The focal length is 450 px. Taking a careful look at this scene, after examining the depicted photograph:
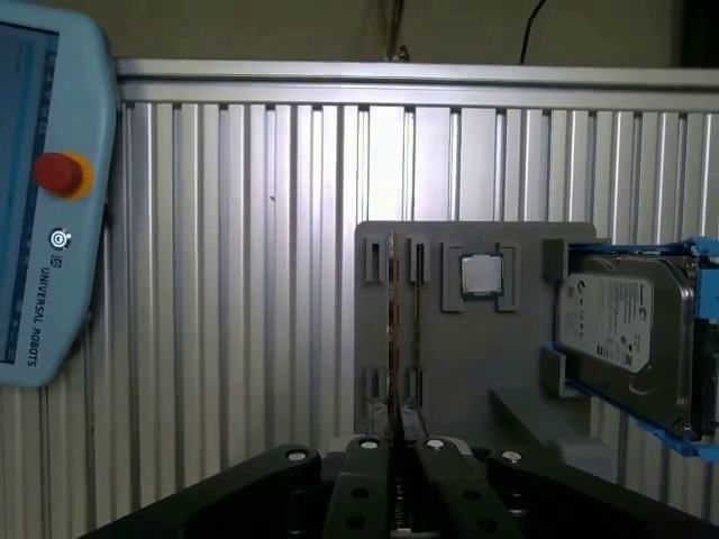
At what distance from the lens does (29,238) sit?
34.3 cm

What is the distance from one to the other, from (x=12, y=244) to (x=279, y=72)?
0.252 metres

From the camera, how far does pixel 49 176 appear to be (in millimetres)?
322

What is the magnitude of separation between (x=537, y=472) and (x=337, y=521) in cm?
5.0

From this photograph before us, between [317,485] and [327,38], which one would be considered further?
[327,38]

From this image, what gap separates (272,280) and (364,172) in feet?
0.398

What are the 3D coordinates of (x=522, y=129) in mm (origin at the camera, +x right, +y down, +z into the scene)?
(139, -124, 378)

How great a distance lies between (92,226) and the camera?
0.343 m

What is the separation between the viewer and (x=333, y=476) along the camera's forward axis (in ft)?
0.353

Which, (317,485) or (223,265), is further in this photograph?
(223,265)

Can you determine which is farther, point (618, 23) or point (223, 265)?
point (618, 23)

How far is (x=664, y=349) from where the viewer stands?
0.251m

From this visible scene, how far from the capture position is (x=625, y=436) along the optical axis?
0.393m

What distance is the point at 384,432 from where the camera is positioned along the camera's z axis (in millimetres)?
134

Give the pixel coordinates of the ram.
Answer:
(391,326)

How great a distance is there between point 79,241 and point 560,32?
1.246 metres

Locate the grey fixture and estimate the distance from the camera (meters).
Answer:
(473,359), 0.382 meters

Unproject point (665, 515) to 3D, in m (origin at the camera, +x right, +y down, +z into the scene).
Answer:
(0.057, 0.045, 0.082)

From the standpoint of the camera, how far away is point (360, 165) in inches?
14.86

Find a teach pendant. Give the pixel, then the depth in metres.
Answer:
(46, 201), 0.340 metres
